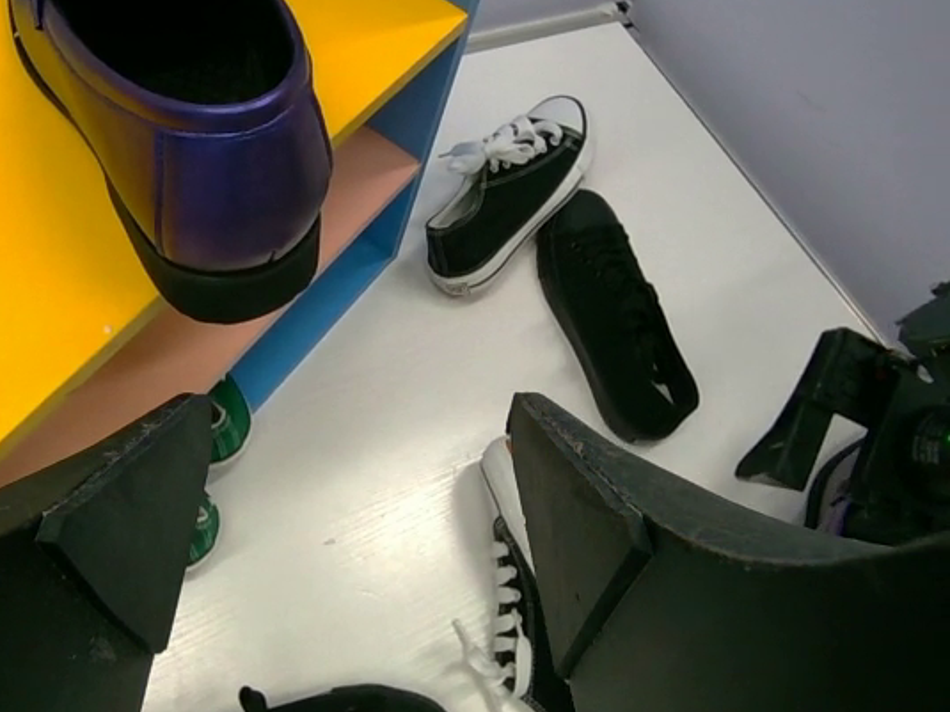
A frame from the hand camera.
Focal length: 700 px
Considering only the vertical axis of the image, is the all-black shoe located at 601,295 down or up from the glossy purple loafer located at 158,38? down
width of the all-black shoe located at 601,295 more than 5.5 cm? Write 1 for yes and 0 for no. 1
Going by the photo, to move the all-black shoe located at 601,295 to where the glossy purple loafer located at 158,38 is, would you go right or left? left
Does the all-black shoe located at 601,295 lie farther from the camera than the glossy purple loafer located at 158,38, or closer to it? farther
